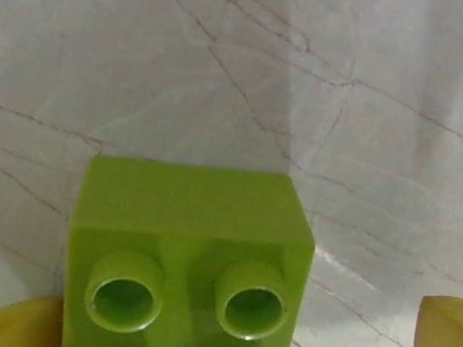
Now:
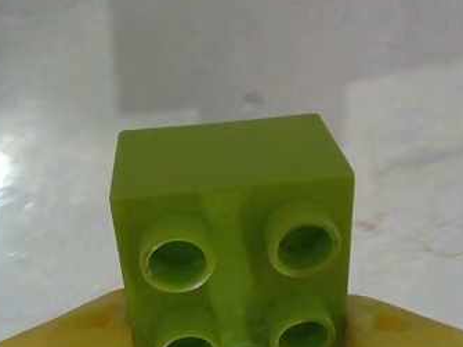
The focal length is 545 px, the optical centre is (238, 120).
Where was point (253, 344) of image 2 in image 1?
moved
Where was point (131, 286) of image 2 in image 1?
on the gripper
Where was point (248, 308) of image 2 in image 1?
moved
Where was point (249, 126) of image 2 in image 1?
moved
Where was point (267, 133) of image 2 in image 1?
moved
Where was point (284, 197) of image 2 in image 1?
moved
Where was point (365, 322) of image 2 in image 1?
on the gripper
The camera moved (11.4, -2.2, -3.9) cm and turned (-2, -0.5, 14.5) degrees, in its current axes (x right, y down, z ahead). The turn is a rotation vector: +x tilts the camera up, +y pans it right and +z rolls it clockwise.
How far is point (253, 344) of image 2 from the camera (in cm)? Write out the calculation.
Same point in image 1: it moved, so can't triangulate
Depth ~ 8.2 cm
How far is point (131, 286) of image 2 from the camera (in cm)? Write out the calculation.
Same point in image 1: it moves with the camera, so can't triangulate
Depth ~ 7.5 cm
